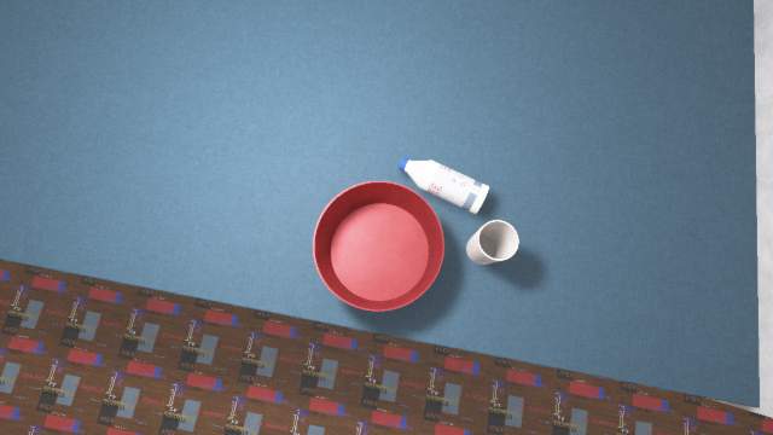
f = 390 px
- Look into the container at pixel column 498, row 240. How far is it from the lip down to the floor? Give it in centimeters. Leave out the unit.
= 12.0
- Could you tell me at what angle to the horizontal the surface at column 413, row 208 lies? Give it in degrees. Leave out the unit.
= 79
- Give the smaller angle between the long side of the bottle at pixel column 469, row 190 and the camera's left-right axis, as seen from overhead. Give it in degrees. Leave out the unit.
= 26
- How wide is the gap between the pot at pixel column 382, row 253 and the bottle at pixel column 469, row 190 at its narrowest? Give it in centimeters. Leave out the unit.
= 4.2
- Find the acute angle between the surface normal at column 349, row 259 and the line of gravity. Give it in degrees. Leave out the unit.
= 0
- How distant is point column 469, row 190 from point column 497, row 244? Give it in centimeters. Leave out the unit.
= 13.1
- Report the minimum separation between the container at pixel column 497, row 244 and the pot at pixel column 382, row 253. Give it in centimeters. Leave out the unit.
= 5.8
